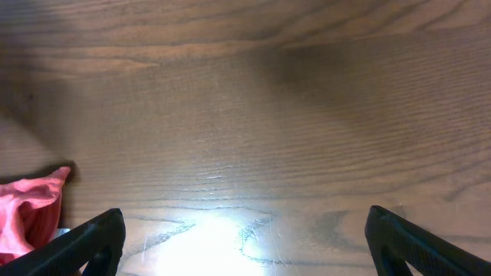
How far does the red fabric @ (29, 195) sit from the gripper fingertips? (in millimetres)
Around 286mm.
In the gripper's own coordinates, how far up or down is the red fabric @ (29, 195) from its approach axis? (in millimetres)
Down 96mm.
